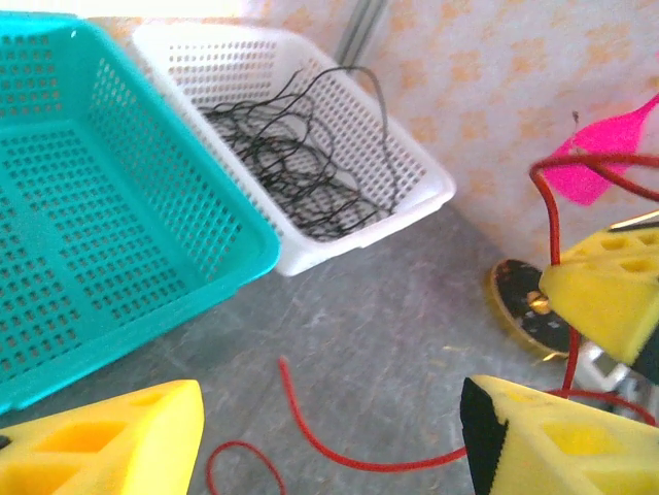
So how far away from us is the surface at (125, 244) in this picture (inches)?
15.4 in
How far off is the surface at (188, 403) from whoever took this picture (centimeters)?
8.7 cm
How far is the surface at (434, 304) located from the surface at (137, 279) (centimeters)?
34.3 cm
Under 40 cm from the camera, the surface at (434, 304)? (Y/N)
N
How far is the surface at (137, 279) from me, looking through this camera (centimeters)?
37.4 cm
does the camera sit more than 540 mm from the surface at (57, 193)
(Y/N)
N
